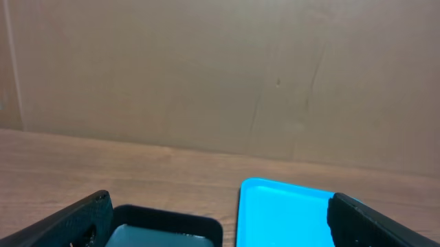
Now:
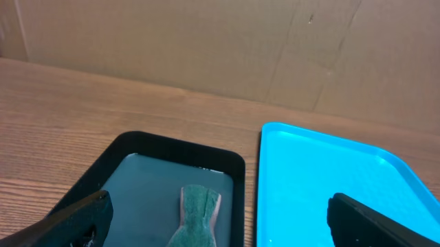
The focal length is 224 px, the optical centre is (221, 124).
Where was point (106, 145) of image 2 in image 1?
hidden
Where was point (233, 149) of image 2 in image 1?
[214, 213]
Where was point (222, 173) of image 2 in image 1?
[204, 238]
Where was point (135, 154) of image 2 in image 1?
[124, 225]
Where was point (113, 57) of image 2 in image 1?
[104, 122]
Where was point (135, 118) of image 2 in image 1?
[124, 184]
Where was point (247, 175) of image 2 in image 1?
[227, 237]
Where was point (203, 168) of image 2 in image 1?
[186, 234]
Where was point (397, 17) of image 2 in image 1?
[350, 79]
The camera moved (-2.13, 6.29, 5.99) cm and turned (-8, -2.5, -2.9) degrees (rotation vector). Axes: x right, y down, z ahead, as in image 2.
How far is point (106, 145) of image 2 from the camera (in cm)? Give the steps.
Match in image 1: hidden, so can't triangulate
Depth ≈ 35.4 cm
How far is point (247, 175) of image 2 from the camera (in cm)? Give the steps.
Match in image 1: (227, 237)
Lens distortion: small
Without the rotation = (227, 237) rotated by (8, 2.5, 2.9) degrees = (232, 201)
Disparity in y = 201 - 175 = 26 px
Pixels from centre = 201 - 124 = 77 px
Depth = (focal length · move down - pixels from centre · move ahead) / disparity = (224 · 6.29 - 77 · 5.99) / 26 = (1408.96 - 461.23) / 26 = 947.73 / 26 = 36.5 cm
